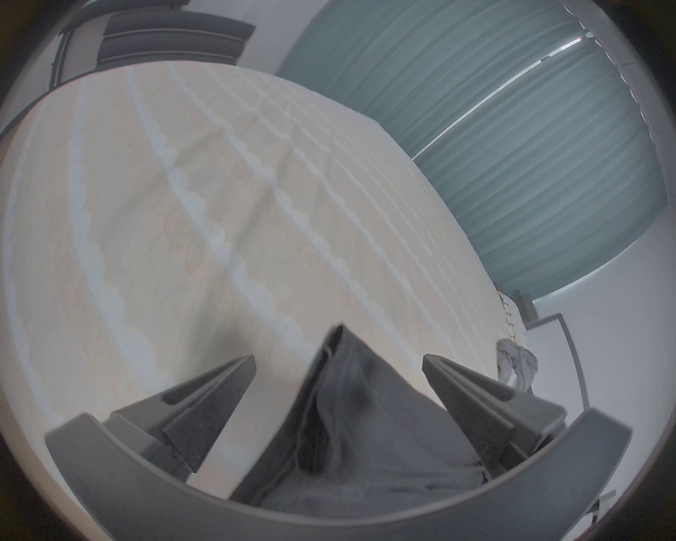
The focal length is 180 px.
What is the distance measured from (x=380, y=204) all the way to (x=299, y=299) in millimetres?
231

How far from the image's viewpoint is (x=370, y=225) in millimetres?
236

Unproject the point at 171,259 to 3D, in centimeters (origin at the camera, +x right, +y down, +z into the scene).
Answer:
(-9.6, -0.7, 8.3)

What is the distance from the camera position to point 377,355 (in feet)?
0.474

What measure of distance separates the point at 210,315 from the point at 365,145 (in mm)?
512

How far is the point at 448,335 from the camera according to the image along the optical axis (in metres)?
0.254

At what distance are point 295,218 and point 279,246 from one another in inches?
1.44

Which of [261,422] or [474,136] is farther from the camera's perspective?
[474,136]

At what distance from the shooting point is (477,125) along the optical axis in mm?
846

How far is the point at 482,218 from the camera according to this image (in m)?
1.167

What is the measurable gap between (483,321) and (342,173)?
574mm

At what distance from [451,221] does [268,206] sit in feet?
3.067

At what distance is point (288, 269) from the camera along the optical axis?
5.30 inches

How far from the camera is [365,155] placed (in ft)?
1.239

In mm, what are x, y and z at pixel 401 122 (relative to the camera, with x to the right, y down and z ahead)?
(487, -1111, 1089)

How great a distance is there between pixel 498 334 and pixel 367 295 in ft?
2.578

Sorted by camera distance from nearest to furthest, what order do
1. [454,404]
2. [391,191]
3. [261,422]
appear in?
1. [454,404]
2. [261,422]
3. [391,191]

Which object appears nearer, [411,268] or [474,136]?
[411,268]

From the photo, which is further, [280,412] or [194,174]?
[194,174]

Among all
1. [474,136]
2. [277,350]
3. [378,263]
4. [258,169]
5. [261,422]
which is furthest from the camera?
[474,136]

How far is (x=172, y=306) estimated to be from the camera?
76 mm

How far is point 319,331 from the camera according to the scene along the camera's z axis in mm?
128

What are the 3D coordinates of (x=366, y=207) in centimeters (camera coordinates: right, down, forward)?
(4.2, -8.9, 25.0)
